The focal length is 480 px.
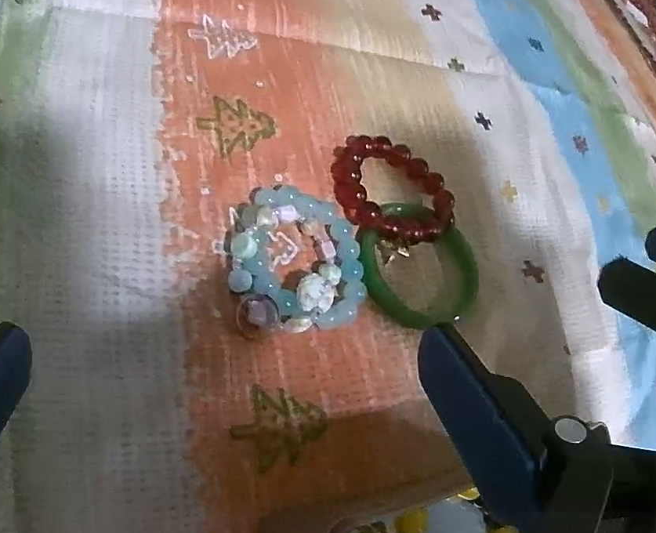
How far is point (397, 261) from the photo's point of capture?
25.6cm

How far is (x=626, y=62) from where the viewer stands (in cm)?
61.2

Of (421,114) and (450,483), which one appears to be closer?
(450,483)

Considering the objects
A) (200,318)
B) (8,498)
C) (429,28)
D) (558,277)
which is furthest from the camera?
(429,28)

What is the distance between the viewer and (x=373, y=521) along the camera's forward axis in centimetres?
13.1

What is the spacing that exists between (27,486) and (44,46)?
22.0 cm

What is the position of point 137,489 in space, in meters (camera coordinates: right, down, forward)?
(-0.067, 0.087, 0.159)

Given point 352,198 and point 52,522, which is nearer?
point 52,522

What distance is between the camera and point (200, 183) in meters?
0.221

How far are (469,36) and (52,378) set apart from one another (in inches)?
16.21

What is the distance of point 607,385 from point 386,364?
0.603ft

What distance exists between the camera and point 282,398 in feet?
0.658

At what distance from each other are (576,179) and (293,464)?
1.089 feet

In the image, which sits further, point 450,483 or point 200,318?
point 200,318

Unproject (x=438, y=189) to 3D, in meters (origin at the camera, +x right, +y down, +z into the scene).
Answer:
(0.066, -0.044, 0.278)

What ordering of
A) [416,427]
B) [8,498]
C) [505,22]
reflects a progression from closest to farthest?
[8,498] → [416,427] → [505,22]

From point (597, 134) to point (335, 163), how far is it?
336 mm

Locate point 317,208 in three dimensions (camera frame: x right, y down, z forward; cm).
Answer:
(-0.5, -3.0, 24.4)

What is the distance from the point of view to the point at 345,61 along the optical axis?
0.302 metres

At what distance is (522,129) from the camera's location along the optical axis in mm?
358

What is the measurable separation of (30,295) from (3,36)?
15.3 cm

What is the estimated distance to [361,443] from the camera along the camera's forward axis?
20.9 centimetres

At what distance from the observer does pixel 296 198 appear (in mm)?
240
